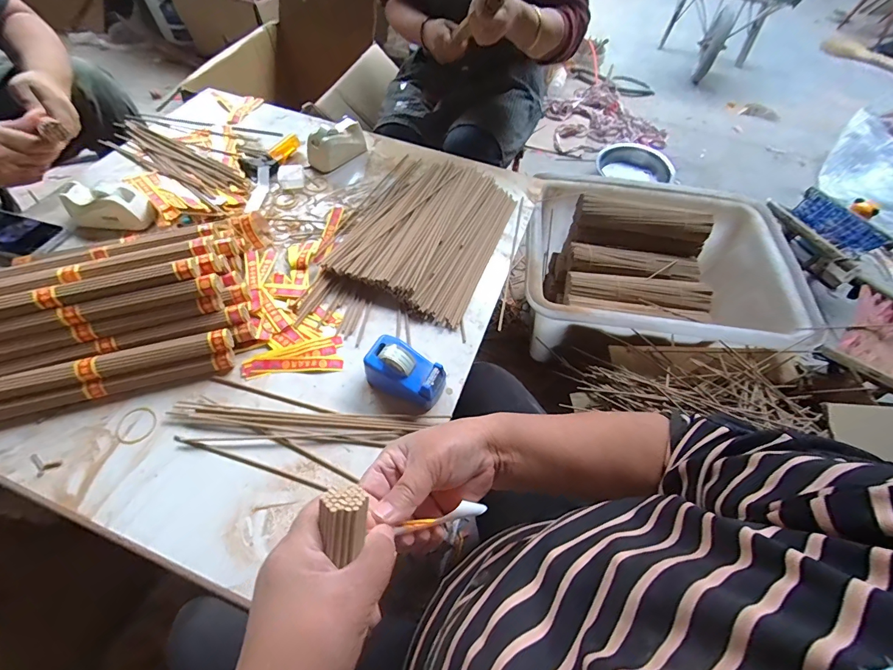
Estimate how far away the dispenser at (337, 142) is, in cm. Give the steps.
Edges: (307, 158), (363, 131)
True span ≈ 12.1 cm
Apparent span = sqrt((363 - 307)^2 + (158 - 131)^2) = 62 px
Focal length ≈ 390 px
Distance = focal length * true span / apparent span = 390 * 12.1 / 62 = 76.1 cm
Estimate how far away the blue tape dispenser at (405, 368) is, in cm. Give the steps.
Edges: (368, 351), (440, 397)
True span ≈ 10.9 cm
Apparent span = sqrt((440 - 368)^2 + (397 - 351)^2) = 85 px
Distance = focal length * true span / apparent span = 390 * 10.9 / 85 = 50.0 cm
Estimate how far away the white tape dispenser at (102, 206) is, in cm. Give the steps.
Edges: (62, 204), (154, 209)
True span ≈ 14.8 cm
Apparent span = sqrt((154 - 62)^2 + (209 - 204)^2) = 92 px
Distance = focal length * true span / apparent span = 390 * 14.8 / 92 = 62.7 cm
